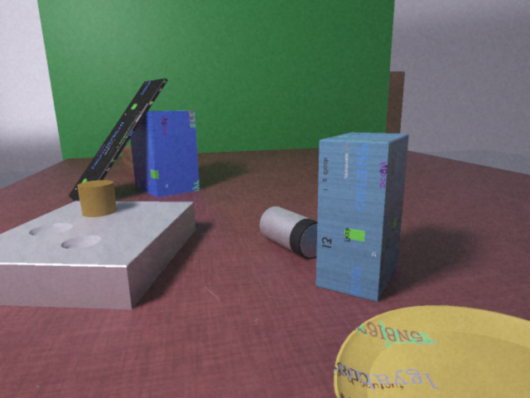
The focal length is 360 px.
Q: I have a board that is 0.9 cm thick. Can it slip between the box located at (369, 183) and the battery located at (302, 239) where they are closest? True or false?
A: True.
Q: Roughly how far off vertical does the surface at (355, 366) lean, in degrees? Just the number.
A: 64
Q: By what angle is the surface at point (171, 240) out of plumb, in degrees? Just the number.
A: 0
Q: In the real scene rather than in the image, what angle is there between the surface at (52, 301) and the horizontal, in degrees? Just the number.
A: 90
